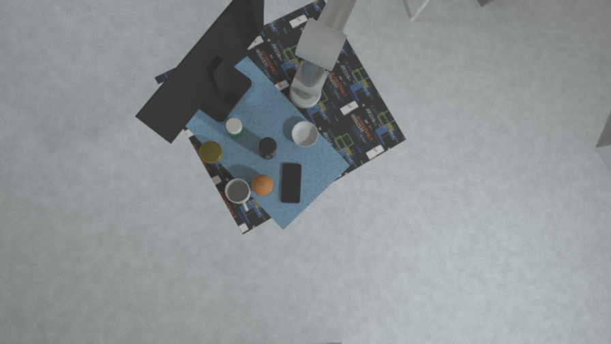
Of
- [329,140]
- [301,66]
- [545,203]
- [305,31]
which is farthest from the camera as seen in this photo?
[545,203]

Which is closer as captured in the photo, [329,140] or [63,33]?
[329,140]

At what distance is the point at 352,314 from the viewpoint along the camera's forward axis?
210.1cm

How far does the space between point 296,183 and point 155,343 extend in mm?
1335

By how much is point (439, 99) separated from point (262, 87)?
141.6 cm

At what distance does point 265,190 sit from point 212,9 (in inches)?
58.46

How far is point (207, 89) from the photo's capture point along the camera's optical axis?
124.9 cm

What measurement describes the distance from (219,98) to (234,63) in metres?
0.151

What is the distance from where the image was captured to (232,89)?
4.580ft

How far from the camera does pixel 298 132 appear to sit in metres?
1.415

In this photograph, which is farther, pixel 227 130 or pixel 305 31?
pixel 227 130

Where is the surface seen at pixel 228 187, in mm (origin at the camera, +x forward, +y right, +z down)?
(1321, -290, 58)

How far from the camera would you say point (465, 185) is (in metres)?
2.289

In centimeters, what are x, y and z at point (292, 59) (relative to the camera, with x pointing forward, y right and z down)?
(145.3, -5.2, -46.9)

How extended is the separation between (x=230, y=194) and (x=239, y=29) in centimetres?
59.7

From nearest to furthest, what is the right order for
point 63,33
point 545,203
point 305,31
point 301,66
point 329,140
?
point 305,31
point 301,66
point 329,140
point 63,33
point 545,203

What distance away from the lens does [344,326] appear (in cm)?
208.7

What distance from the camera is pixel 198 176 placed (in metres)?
2.082

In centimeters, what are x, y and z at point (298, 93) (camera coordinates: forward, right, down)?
(138.5, -2.8, -31.2)

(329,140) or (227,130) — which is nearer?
(227,130)

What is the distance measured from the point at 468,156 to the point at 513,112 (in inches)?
18.47

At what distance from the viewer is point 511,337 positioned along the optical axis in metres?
2.209

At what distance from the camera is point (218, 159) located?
52.59 inches
